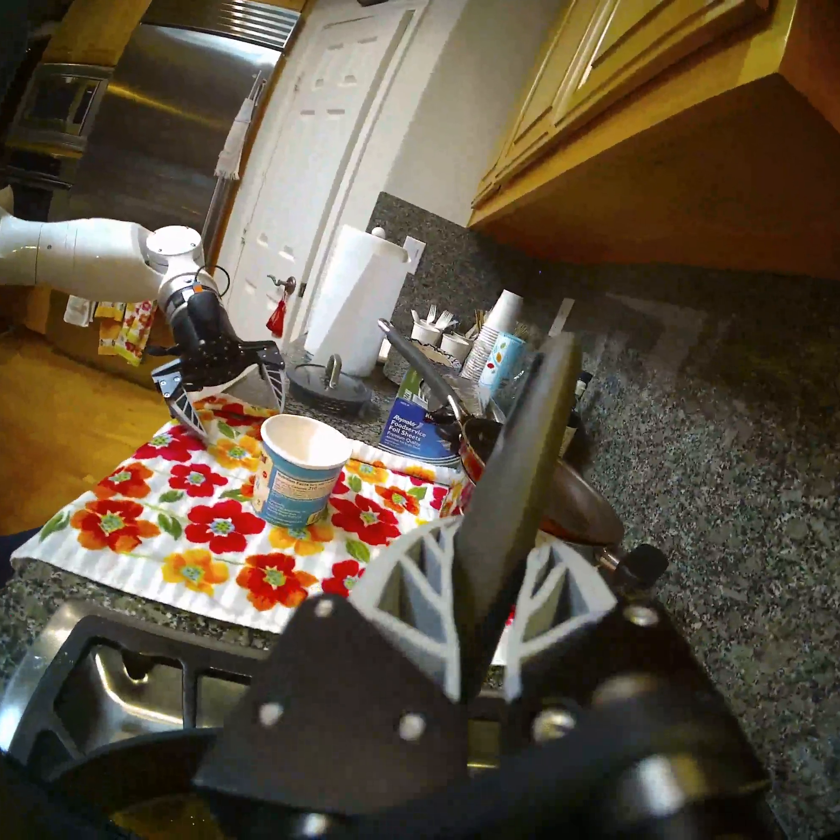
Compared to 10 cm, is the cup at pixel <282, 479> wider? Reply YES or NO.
NO
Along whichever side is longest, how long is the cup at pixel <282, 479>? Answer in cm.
11.5 cm or so.
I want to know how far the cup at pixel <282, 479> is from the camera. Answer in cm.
I'd say 36.3 cm.
